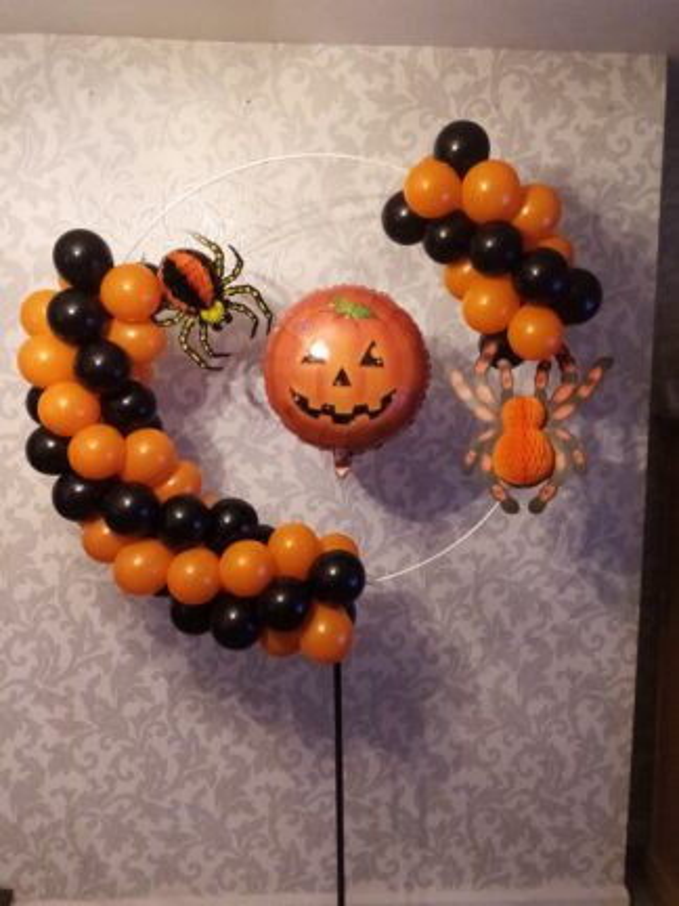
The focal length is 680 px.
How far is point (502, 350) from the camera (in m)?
1.46
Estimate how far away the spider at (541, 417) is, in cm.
144.0
